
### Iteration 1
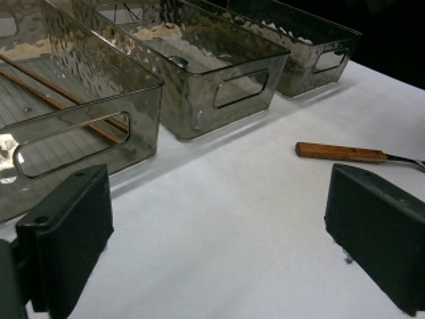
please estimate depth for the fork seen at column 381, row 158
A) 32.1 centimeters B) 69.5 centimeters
A

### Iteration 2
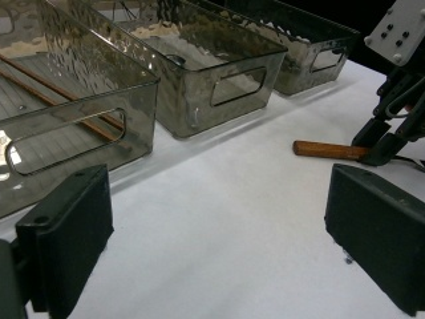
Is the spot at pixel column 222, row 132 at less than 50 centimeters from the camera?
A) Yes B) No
A
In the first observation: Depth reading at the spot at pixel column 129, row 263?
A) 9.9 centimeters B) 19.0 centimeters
B
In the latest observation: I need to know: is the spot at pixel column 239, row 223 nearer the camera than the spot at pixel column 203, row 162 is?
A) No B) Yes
B
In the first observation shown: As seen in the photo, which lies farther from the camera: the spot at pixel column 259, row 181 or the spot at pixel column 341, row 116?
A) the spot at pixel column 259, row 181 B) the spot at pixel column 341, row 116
B
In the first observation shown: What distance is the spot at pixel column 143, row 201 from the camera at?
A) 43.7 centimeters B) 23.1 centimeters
B
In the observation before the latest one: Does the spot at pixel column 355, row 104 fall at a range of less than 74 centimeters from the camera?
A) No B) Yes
B
